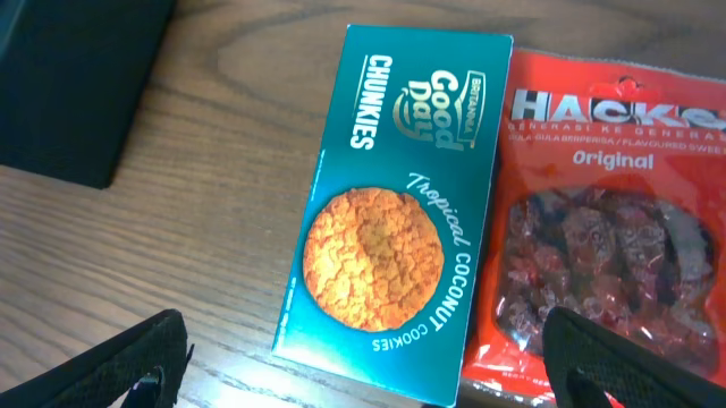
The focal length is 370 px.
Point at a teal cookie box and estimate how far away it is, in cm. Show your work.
Pixel: (412, 128)
Edge pixels: (363, 381), (421, 29)
Size in pixels = √((421 - 363)² + (381 - 29)²) = 357 px
Actual size ≈ 16.0 cm
Distance from the camera = focal length · actual size / size in pixels = 370 · 16.0 / 357 = 16.6 cm
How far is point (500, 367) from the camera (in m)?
0.159
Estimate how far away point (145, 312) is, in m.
0.222
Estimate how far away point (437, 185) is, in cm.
15.8
